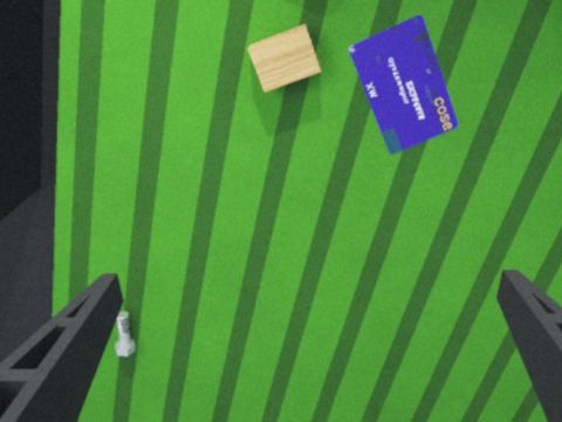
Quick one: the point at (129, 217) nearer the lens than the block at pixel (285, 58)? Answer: no
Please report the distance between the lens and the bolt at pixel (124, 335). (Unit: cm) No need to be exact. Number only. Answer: 45
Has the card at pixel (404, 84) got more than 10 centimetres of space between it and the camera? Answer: yes
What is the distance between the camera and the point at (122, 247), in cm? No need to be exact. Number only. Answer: 43
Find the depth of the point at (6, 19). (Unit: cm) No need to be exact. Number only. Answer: 95
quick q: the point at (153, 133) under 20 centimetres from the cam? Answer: no
